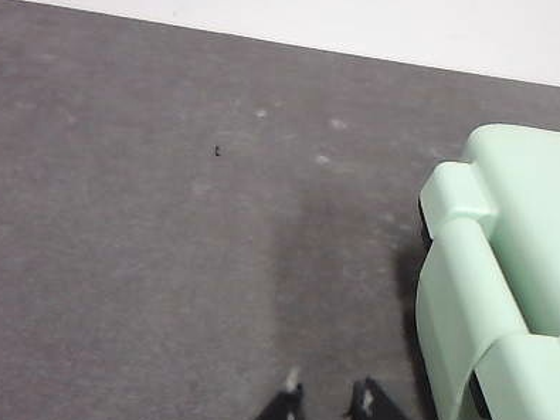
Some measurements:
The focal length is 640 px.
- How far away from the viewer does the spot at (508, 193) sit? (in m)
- 0.284 meters
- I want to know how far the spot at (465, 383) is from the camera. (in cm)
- 22.4 centimeters
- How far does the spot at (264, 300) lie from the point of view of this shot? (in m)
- 0.328 meters
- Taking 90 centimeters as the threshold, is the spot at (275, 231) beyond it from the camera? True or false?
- false
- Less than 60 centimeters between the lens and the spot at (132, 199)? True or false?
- true
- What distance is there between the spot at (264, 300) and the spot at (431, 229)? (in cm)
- 9.2 centimeters
